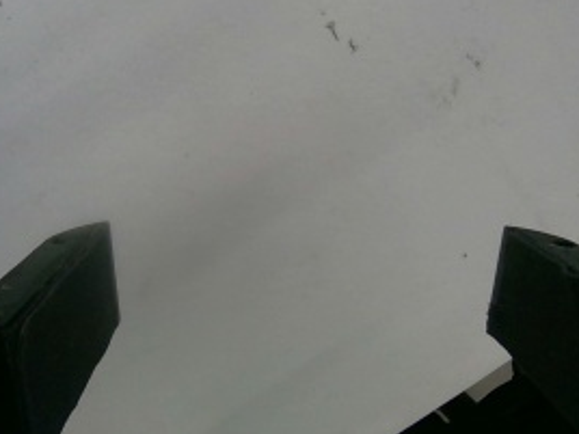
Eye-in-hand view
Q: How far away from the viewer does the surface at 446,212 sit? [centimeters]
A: The estimated depth of the surface at 446,212 from the camera is 20.3 cm.
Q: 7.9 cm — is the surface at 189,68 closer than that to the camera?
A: No
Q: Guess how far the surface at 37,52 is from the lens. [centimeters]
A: Relative to the camera, the surface at 37,52 sits at a depth of 16.7 cm.
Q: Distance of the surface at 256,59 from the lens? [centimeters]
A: The camera is separated from the surface at 256,59 by 18.1 cm.
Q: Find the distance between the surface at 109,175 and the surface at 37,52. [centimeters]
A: distance from the surface at 109,175 to the surface at 37,52 is roughly 5.2 cm
